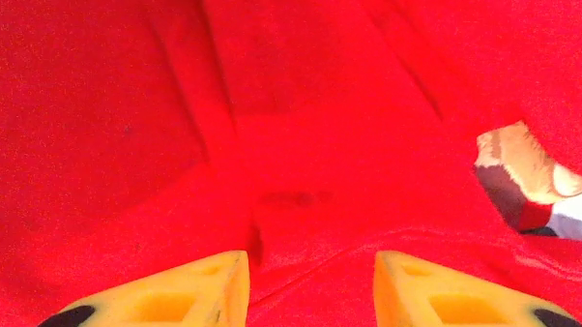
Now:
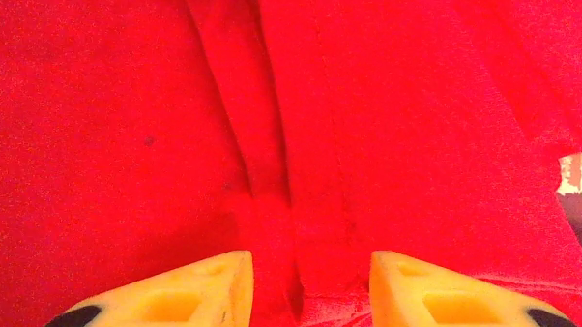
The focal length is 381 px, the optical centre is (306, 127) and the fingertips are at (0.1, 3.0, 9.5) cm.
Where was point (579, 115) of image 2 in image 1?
[486, 97]
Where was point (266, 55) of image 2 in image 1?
[218, 66]
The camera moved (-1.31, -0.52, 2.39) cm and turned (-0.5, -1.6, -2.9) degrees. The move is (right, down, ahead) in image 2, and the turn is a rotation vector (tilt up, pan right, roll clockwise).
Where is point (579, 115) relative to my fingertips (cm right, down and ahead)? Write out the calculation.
In image 1: (486, 97)
Lens distortion: small
With the camera's turn undone = (486, 97) rotated by (0.5, 1.6, 2.9) degrees = (501, 103)
Shift in x = 501 - 579 = -78 px
Pixels from centre = 501 - 306 = 195 px
Depth = (focal length * move right - pixels from centre * move ahead) / shift = (381 * (-1.31) - 195 * 2.39) / (-78) = (-499.11 - 466.05) / (-78) = -965.16 / (-78) = 12.4 cm
Right of the camera = (x - centre x) * depth / focal length = (579 - 306) * 12.4 / 381 = 8.9 cm
Down from the camera = (y - centre y) * depth / focal length = (115 - 127) * 12.4 / 381 = -0.4 cm
Offset = (right, down, depth) - fingertips = (8.9, -0.4, 12.4) - (0.1, 3.0, 9.5) = (8.8, -3.4, 2.9) cm
If I closed now, would that point be between the fingertips? no
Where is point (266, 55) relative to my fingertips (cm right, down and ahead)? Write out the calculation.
In image 1: (218, 66)
Lens distortion: small
With the camera's turn undone = (218, 66) rotated by (0.5, 1.6, 2.9) degrees = (232, 59)
Shift in x = 232 - 266 = -34 px
Pixels from centre = 232 - 306 = -74 px
Depth = (focal length * move right - pixels from centre * move ahead) / shift = (381 * (-1.31) - (-74) * 2.39) / (-34) = (-499.11 - (-176.86)) / (-34) = -322.25 / (-34) = 9.5 cm
Right of the camera = (x - centre x) * depth / focal length = (266 - 306) * 9.5 / 381 = -1.0 cm
Down from the camera = (y - centre y) * depth / focal length = (55 - 127) * 9.5 / 381 = -1.8 cm
Offset = (right, down, depth) - fingertips = (-1.0, -1.8, 9.5) - (0.1, 3.0, 9.5) = (-1.1, -4.8, 0.0) cm
If I closed now, would that point be between the fingertips? no
